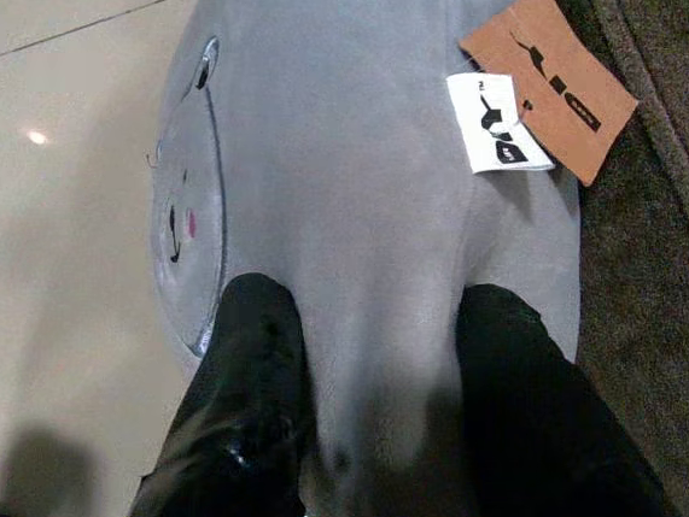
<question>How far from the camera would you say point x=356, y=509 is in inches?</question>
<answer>2.8</answer>
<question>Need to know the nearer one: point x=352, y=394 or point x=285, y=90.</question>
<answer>point x=352, y=394</answer>
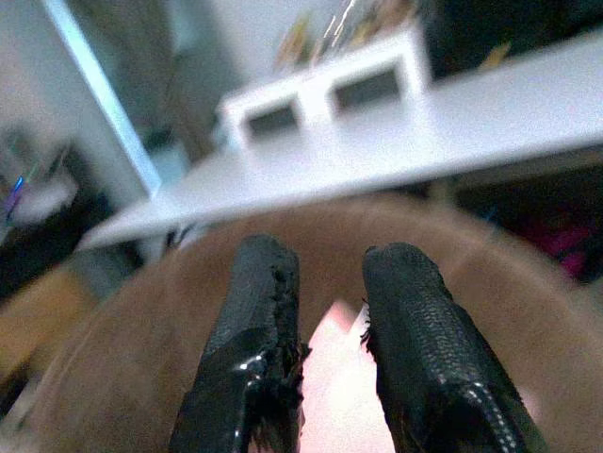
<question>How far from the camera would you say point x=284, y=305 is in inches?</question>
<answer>2.7</answer>
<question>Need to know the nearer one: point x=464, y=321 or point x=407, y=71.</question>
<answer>point x=464, y=321</answer>
